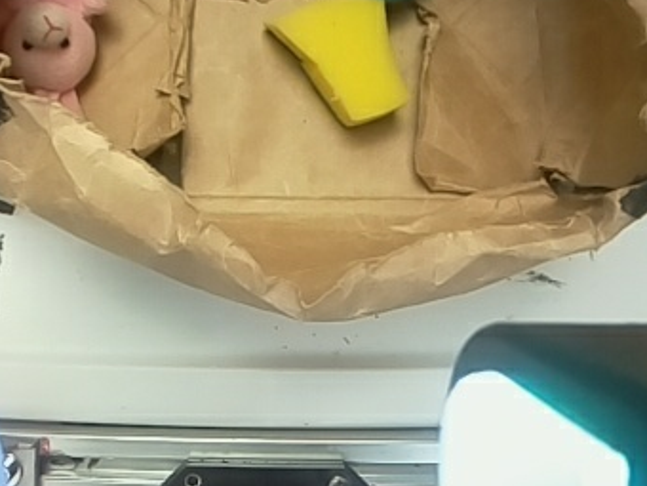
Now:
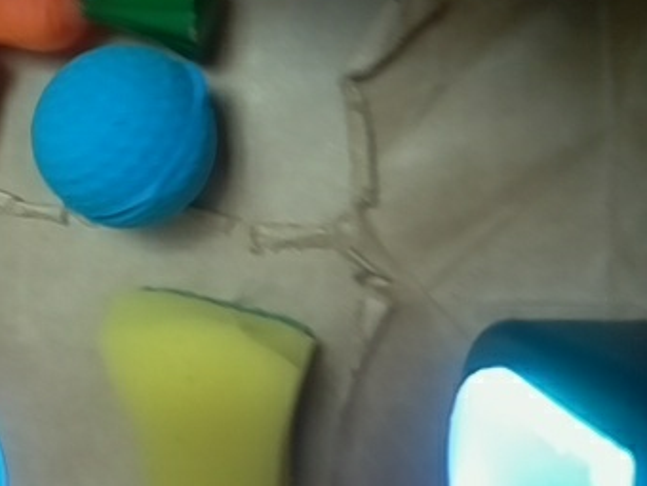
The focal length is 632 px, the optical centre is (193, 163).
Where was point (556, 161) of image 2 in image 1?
out of view
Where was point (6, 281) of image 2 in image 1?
[208, 35]
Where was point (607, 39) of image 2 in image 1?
out of view
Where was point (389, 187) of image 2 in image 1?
out of view
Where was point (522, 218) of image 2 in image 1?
out of view
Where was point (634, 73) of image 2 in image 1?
out of view
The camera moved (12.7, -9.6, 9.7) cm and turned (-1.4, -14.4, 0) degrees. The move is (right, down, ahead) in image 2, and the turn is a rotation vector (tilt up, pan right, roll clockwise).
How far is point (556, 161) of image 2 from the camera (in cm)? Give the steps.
In image 1: out of view, so can't triangulate
Estimated depth ≈ 12.9 cm
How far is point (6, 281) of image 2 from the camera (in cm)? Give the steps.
In image 1: (208, 35)
Lens distortion: small
Corrected for the turn = (208, 35) rotated by (1.4, 14.4, 0) degrees = (372, 13)
Disparity in x = 372 - 6 = 366 px
Pixels from centre = 372 - 193 = 179 px
Depth = (focal length · move right - pixels from centre · move ahead) / disparity = (632 · 12.7 - 179 · 9.7) / 366 = (8026.4 - 1736.3) / 366 = 6290.1 / 366 = 17.2 cm
